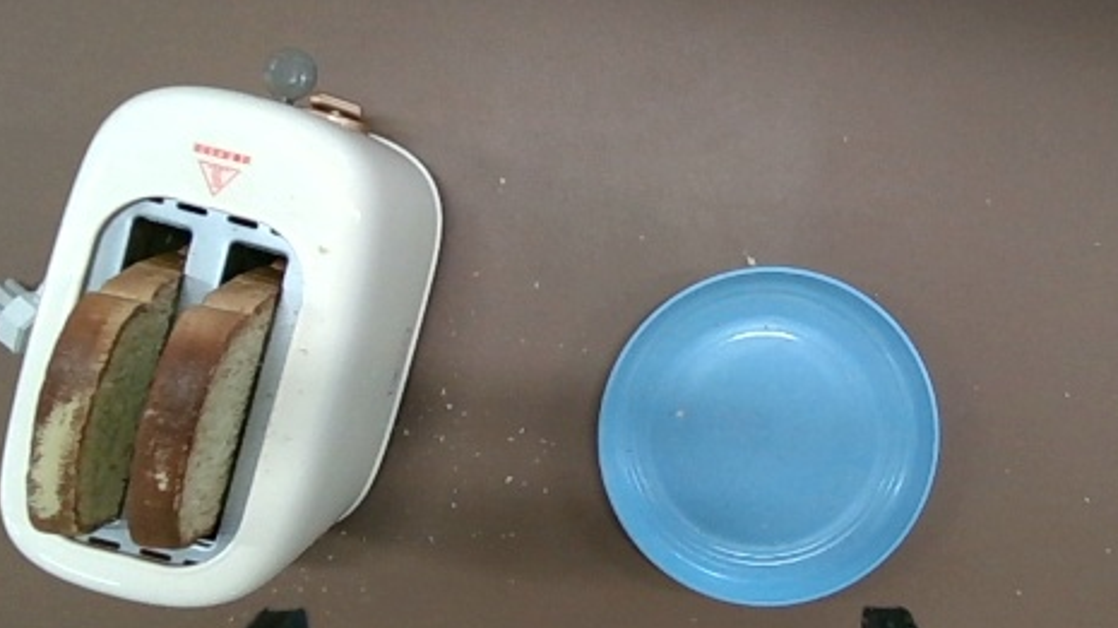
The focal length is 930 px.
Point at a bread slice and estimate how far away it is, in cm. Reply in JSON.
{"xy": [210, 366], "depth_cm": 34.0}
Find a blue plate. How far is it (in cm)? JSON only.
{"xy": [770, 410], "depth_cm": 55.5}
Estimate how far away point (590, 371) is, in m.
0.56
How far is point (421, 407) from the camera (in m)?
0.55
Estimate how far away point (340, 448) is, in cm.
42.7
